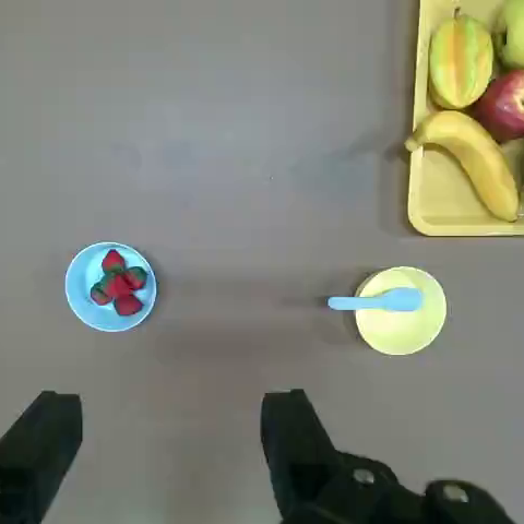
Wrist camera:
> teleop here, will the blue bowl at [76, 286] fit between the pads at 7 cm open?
nope
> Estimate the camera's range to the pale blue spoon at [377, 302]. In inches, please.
21.7
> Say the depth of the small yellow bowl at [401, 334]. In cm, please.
57.6
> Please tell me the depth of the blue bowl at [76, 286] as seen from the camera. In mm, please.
567
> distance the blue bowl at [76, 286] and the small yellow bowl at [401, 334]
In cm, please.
44.6
